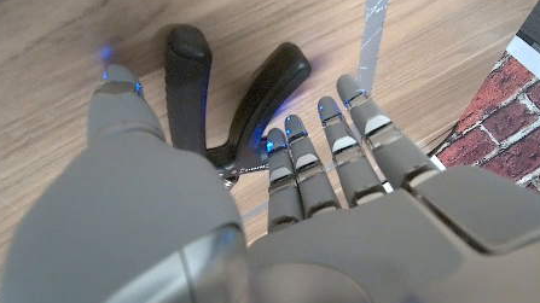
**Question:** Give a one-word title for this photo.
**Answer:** Reach

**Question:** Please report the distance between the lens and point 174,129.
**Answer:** roughly 15.8 cm

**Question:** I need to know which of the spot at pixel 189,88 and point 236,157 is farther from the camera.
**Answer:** point 236,157

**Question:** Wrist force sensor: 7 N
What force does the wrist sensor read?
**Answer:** 7 N

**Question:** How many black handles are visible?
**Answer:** Two handles

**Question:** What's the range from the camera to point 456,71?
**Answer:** roughly 29.9 cm

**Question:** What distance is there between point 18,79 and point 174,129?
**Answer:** roughly 6.6 cm

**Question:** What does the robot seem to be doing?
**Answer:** Grasping a tool

